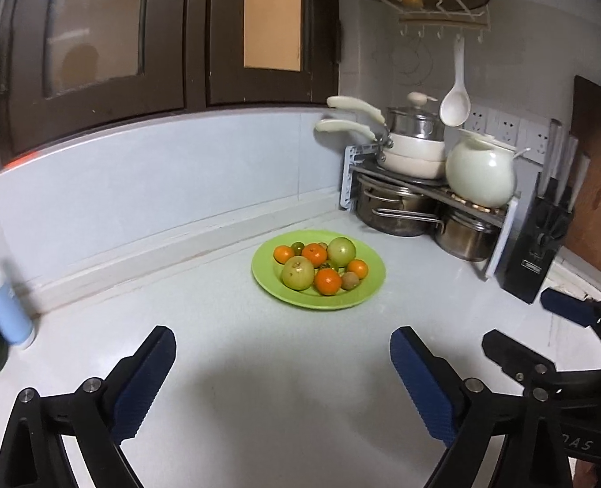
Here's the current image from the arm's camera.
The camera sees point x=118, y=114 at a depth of 34.2cm.
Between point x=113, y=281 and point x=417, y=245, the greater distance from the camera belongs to point x=417, y=245.
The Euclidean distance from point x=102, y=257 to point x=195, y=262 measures 17.0cm.
